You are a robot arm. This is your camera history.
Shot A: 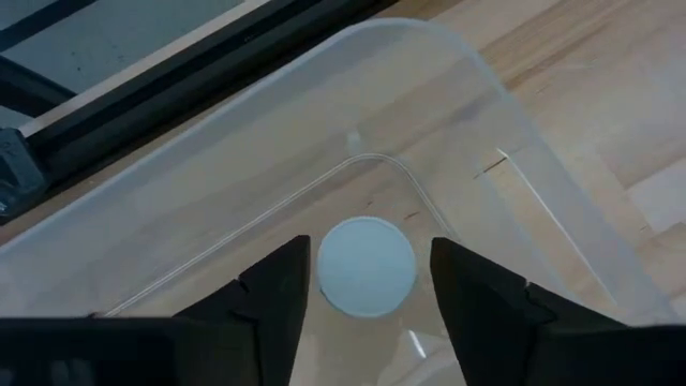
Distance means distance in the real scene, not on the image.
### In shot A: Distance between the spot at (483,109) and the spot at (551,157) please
Approximately 3.7 centimeters

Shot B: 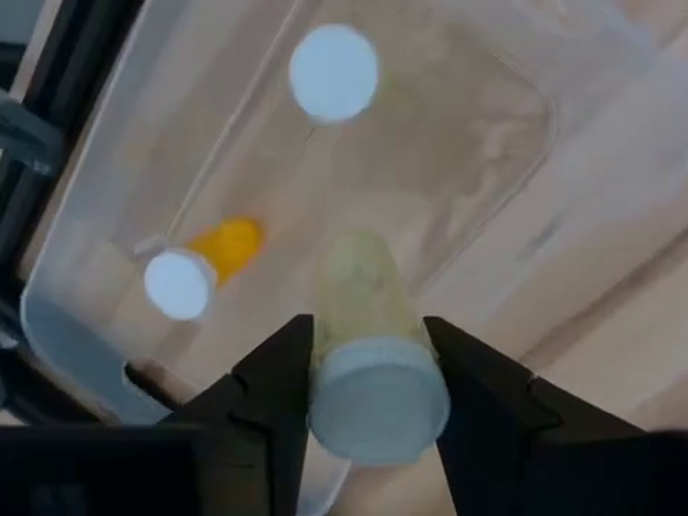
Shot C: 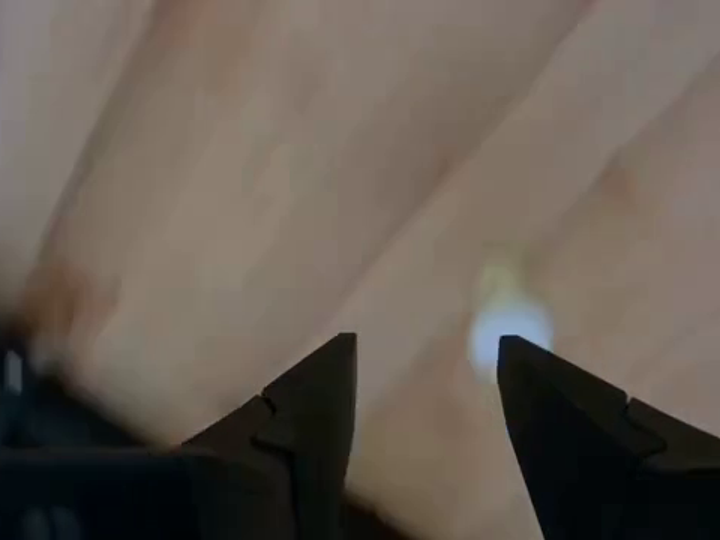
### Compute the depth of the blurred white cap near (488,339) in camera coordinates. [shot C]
Approximately 24.4 centimeters

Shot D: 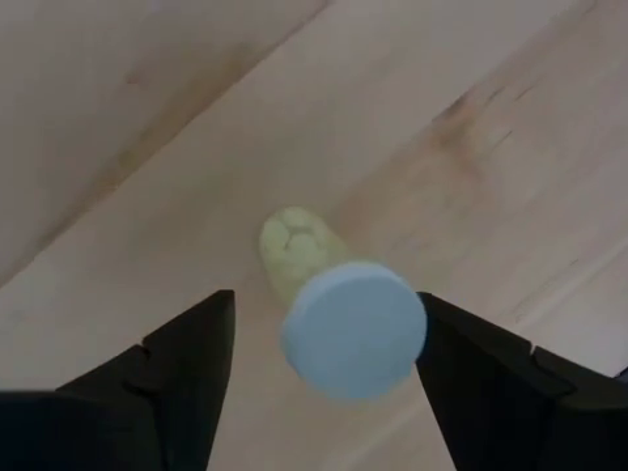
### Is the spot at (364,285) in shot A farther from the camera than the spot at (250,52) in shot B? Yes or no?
No

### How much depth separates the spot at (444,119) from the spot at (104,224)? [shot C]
Approximately 4.1 centimeters

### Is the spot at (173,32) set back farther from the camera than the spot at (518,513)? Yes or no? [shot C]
No

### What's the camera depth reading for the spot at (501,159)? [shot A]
Approximately 15.6 centimeters

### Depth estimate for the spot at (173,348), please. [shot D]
Approximately 7.0 centimeters

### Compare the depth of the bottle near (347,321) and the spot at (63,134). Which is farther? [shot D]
The spot at (63,134)

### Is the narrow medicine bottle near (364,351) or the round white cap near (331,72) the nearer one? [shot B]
The narrow medicine bottle

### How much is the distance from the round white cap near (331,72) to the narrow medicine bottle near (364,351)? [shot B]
Approximately 8.9 centimeters

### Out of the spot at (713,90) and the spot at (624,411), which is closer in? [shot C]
The spot at (624,411)

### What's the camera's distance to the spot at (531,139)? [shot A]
Approximately 15.7 centimeters

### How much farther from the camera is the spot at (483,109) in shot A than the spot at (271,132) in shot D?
2.5 centimeters

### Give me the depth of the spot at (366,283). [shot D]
Approximately 7.8 centimeters

